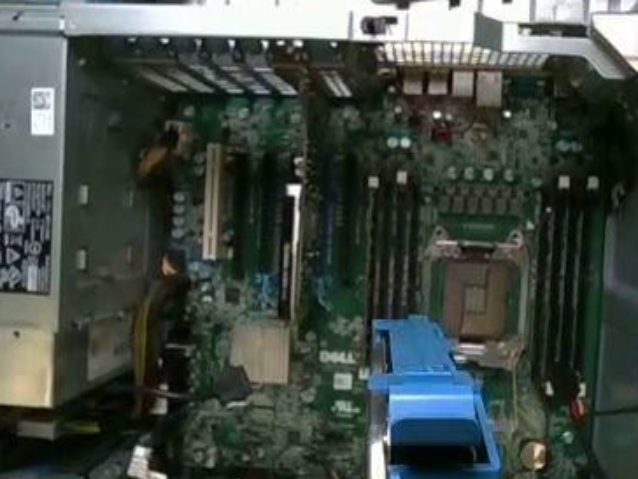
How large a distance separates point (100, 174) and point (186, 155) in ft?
0.329

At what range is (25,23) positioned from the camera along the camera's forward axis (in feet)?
1.279

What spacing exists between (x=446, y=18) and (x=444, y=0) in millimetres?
185

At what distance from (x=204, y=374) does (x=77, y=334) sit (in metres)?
0.138

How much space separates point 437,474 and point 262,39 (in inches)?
13.12

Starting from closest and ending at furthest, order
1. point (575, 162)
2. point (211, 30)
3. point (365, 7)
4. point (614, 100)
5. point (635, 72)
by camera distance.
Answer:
point (635, 72)
point (211, 30)
point (614, 100)
point (575, 162)
point (365, 7)

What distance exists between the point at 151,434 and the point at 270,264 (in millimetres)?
148

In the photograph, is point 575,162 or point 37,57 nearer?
point 37,57

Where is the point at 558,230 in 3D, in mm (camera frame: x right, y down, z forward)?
(175, -6, 493)

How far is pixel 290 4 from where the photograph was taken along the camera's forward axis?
539 mm

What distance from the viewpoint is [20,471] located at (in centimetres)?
44.8

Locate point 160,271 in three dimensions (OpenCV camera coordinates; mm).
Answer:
(-119, 24, 532)

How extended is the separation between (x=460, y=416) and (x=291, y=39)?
0.325 m

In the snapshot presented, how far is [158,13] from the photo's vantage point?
14.85 inches

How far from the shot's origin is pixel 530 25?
0.366 m

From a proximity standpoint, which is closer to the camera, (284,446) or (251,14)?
(251,14)

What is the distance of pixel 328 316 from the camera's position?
0.524m

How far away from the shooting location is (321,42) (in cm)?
40.0

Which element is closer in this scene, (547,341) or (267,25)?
(267,25)

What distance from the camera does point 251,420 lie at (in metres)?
0.536

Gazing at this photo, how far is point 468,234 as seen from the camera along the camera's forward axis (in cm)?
50.4

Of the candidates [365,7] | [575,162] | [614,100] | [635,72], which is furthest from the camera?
[365,7]

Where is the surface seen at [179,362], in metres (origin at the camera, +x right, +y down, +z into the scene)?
(-0.106, 0.094, 0.536)
